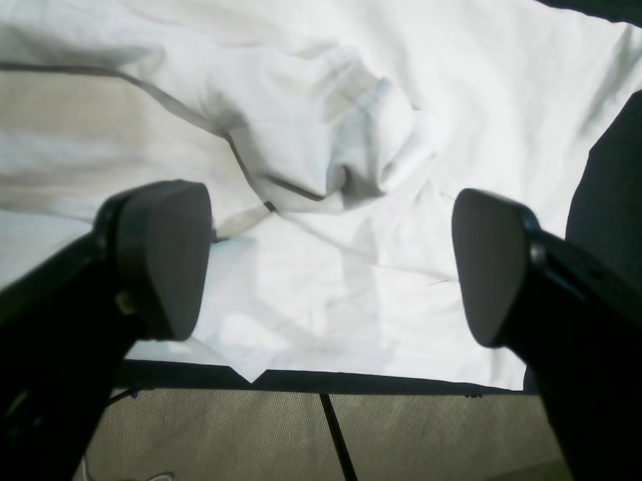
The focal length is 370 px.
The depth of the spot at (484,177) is 0.225 m.
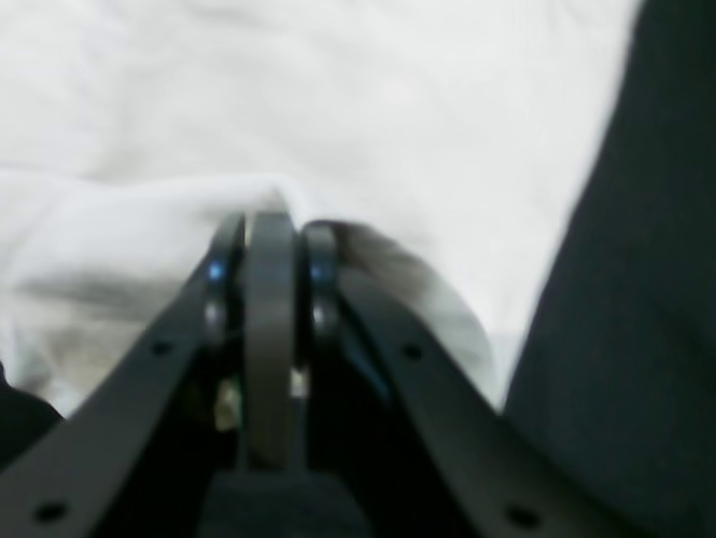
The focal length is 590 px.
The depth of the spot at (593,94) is 0.202 m.
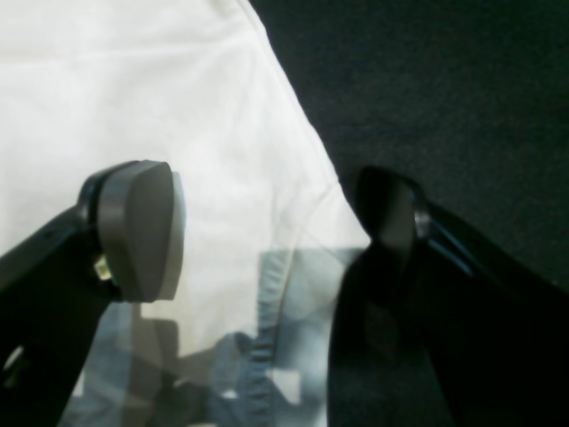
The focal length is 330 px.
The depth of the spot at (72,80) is 0.120 m.
